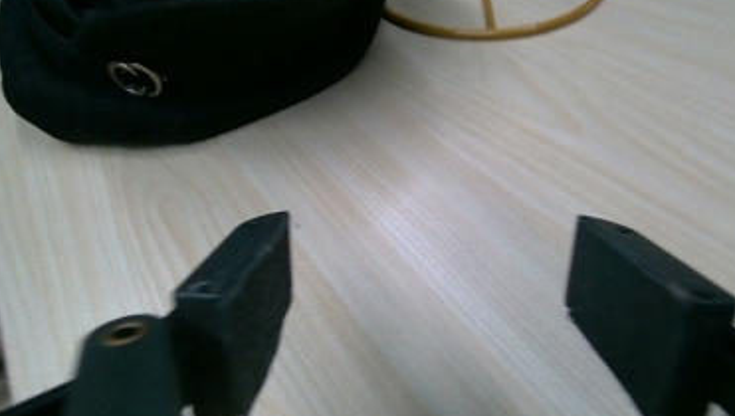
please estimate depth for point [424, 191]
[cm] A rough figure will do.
About 18 centimeters
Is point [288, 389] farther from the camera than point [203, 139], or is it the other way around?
Point [203, 139]
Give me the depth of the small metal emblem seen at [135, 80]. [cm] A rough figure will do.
About 20 centimeters
